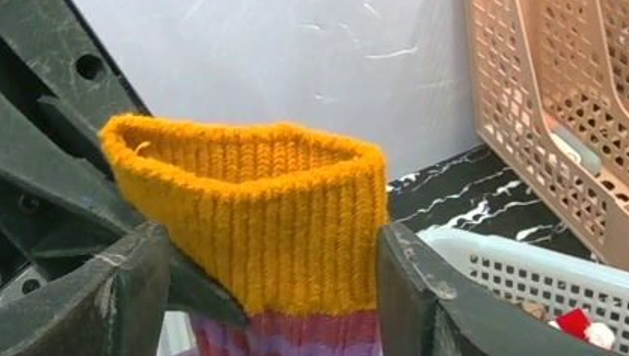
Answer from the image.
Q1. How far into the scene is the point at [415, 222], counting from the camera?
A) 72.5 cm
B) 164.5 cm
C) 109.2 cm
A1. A

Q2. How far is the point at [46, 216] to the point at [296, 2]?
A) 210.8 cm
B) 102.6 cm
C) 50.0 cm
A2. C

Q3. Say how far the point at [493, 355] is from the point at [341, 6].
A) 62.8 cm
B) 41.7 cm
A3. A

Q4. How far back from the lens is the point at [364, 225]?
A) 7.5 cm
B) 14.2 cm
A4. B

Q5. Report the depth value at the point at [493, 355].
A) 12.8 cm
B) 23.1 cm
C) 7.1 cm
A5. C

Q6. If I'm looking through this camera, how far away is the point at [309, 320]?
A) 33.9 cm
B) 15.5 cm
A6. B

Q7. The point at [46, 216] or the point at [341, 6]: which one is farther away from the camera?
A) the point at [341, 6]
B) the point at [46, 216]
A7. A

